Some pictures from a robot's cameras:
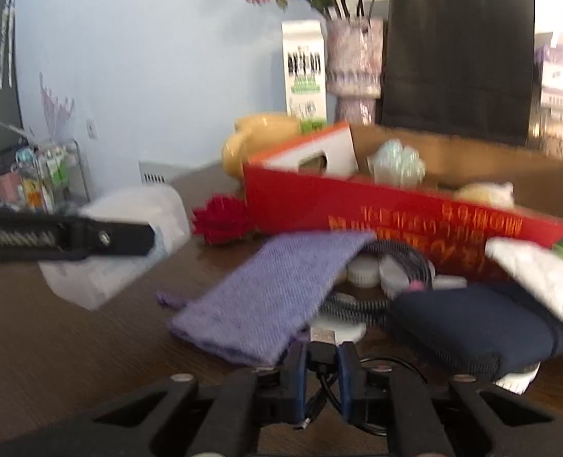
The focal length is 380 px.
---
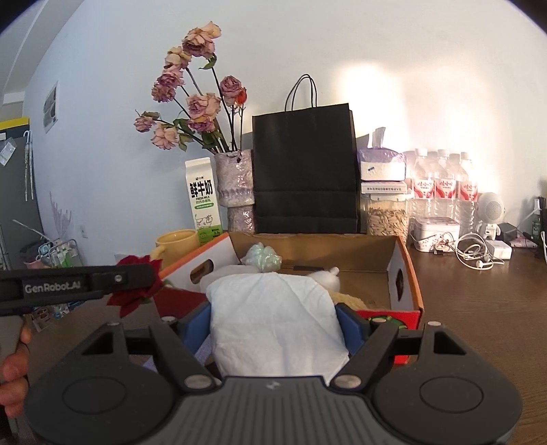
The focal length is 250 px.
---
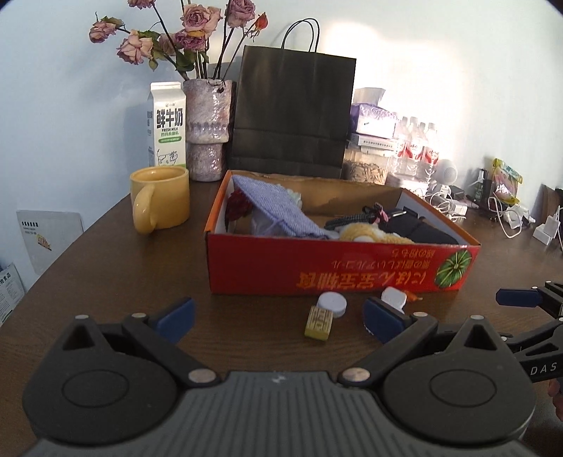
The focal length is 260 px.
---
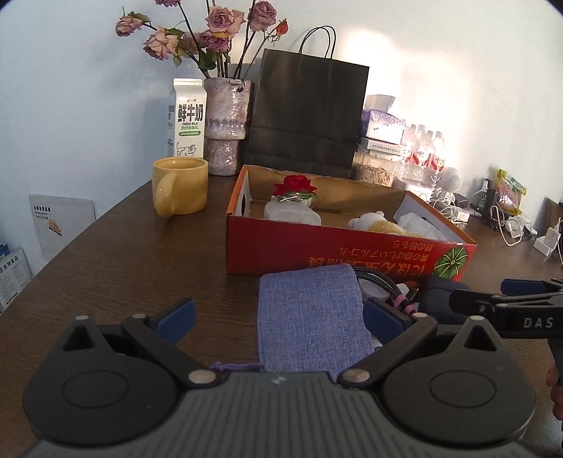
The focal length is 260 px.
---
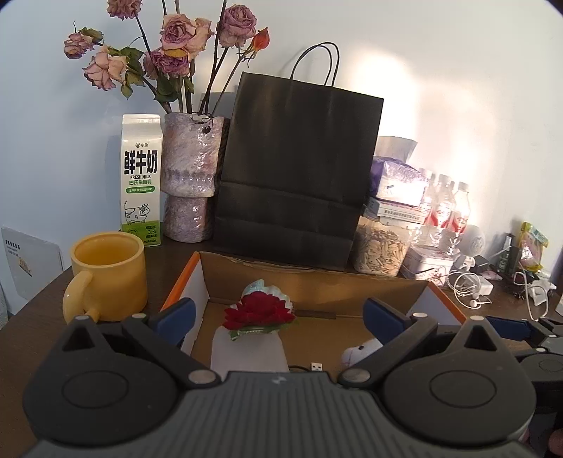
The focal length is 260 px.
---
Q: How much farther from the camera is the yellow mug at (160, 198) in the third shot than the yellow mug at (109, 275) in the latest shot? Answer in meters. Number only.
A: 0.114
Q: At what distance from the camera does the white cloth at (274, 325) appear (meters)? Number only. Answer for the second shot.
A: 0.116
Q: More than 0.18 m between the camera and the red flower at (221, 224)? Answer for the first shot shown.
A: yes
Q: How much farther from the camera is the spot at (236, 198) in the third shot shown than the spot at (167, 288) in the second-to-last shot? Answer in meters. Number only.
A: 0.096
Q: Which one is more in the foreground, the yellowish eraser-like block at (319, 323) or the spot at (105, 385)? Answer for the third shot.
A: spot at (105, 385)
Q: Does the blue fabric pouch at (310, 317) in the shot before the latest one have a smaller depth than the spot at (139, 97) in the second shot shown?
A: yes
